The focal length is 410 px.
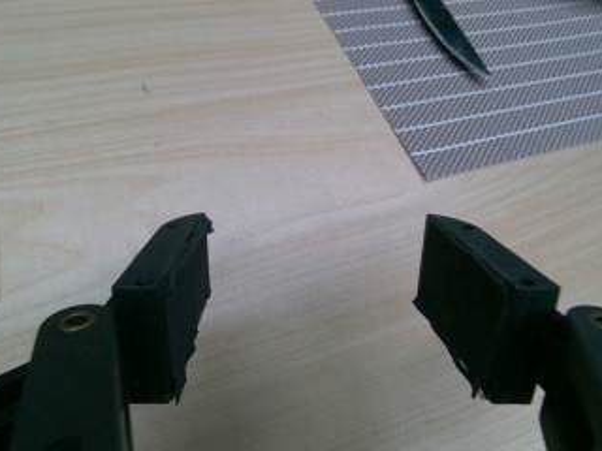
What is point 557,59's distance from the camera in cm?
22.8

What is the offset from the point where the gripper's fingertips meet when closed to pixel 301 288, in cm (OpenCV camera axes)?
(-0.5, 1.6, 3.1)

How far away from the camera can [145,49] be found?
7.29 inches

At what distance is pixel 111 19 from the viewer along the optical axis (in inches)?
7.47

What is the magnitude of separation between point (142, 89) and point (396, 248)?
0.418 feet

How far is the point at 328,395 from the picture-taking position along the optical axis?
0.129 meters

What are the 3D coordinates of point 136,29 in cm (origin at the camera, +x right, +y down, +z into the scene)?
(-7.9, -9.4, 18.9)

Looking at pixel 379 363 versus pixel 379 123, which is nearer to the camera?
pixel 379 363

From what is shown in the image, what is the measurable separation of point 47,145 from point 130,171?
0.035 metres

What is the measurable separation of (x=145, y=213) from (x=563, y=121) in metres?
0.201

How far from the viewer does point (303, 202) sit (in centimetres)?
16.1

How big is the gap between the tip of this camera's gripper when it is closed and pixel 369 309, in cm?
4.4

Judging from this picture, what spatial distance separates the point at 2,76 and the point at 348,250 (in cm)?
16.3

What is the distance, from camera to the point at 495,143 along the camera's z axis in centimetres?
19.2

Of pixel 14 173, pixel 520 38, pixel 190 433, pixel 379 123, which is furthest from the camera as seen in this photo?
pixel 520 38

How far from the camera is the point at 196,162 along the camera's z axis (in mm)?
162

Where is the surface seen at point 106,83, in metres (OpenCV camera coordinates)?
(-0.085, -0.062, 0.173)

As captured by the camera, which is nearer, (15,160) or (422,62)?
(15,160)

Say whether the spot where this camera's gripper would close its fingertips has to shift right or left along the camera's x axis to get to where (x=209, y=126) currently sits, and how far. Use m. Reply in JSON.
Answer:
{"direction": "left", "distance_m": 0.044}

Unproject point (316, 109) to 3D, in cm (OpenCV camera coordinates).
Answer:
(0.7, -5.2, 18.5)

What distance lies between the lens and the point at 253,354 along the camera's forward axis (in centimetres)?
13.0

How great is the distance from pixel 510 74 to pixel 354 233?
134 mm

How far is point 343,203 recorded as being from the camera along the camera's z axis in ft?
0.539

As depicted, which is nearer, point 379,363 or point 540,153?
point 379,363

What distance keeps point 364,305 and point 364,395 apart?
0.030 meters

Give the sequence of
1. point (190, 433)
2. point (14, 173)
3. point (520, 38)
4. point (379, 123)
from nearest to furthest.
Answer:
point (190, 433) < point (14, 173) < point (379, 123) < point (520, 38)

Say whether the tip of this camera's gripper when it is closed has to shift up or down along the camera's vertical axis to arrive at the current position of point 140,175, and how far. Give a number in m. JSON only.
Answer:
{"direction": "up", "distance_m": 0.026}
